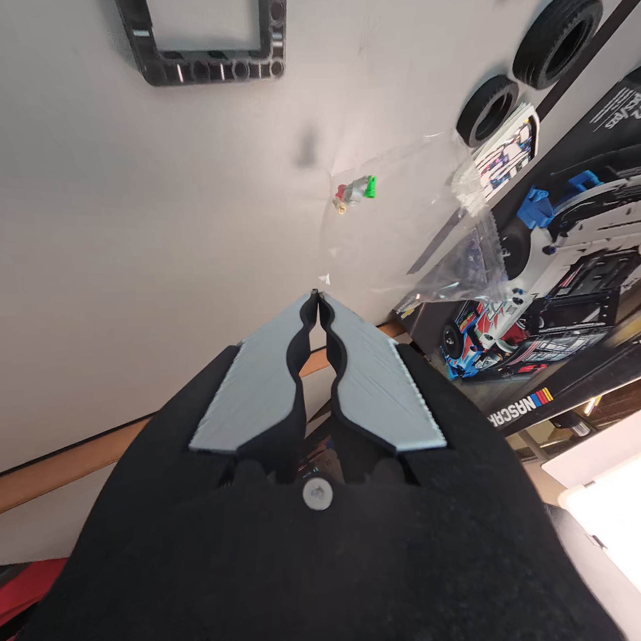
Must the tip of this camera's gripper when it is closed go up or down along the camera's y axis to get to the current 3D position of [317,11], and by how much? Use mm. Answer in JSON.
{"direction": "up", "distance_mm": 114}

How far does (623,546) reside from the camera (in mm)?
327

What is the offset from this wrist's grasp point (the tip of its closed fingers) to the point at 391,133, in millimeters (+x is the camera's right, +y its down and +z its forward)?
(48, -112, 29)

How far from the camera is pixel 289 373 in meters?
0.08

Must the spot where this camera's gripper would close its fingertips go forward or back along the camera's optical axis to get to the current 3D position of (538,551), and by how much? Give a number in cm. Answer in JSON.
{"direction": "back", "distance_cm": 10.5}

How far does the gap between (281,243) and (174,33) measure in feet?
0.40

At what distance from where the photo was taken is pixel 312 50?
0.12m

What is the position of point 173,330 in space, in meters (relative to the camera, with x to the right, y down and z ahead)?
(-0.119, 0.008, 0.218)

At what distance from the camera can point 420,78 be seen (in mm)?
161

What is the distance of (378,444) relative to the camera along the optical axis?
2.57 inches

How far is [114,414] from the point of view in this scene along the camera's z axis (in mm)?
266

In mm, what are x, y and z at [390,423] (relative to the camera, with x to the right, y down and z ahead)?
(18, 27, 69)

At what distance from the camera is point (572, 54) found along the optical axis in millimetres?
186

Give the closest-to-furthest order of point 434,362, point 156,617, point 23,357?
point 156,617 → point 23,357 → point 434,362

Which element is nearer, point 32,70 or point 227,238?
point 32,70

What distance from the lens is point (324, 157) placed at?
0.552 feet

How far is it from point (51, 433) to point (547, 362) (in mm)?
548

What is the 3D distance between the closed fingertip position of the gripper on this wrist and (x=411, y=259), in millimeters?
161

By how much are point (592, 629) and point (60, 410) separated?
1.016 feet

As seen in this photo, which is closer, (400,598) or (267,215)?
(400,598)

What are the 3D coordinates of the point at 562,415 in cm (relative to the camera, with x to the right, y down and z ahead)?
(40.3, 15.8, 44.7)

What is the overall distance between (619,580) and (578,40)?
52.6 cm

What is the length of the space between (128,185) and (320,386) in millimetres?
460

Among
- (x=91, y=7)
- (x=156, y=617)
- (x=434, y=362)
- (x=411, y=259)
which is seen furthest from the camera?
(x=434, y=362)

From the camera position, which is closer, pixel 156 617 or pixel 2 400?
pixel 156 617

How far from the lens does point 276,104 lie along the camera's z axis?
0.13 meters

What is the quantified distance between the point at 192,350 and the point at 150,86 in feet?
0.66
